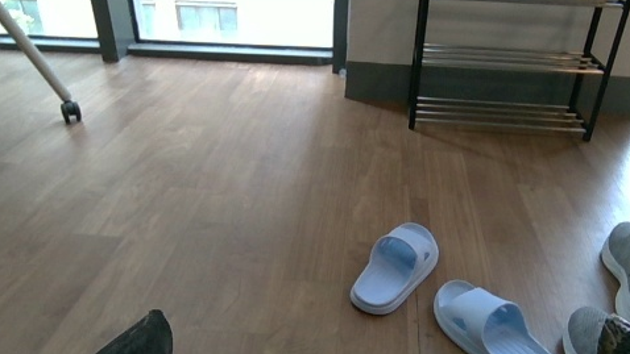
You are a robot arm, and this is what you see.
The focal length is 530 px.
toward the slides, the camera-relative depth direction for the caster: closer
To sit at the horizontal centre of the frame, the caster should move right.
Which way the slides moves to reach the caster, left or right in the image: left.
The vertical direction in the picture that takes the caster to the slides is down.
